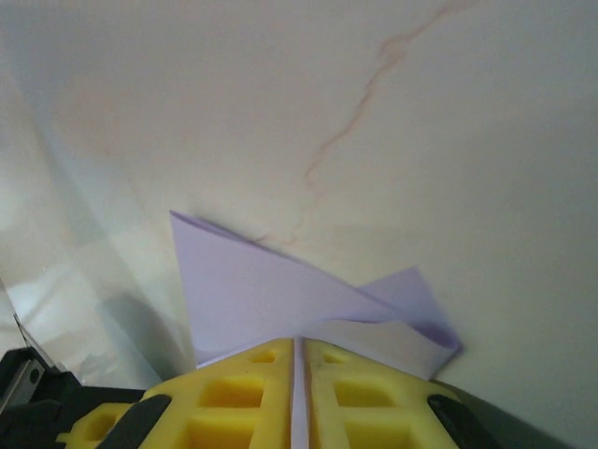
(1) Compute the depth of the paper plane seen at (271, 290) in camera coordinates. Report lengths in inches.
Solution: 3.8
(2) Find the distance between the point at (106, 59) and the camera. Report lengths in inches.
Solution: 4.6
(3) Is the point at (185, 52) nearer than 8in to the camera or not? Reply YES or NO.
Solution: YES
(4) Which one is farther, camera-wise: the point at (482, 287) or the point at (93, 208)?
Solution: point at (93, 208)
(5) Of the point at (383, 141) and the point at (32, 249), which lies nearer to the camera?
Solution: point at (383, 141)
(6) What depth does the camera see the point at (306, 84) at, in inches?
Solution: 2.7
(7) What distance separates the point at (32, 249) from the paper plane seen at (271, 290), in inches?
Solution: 12.3
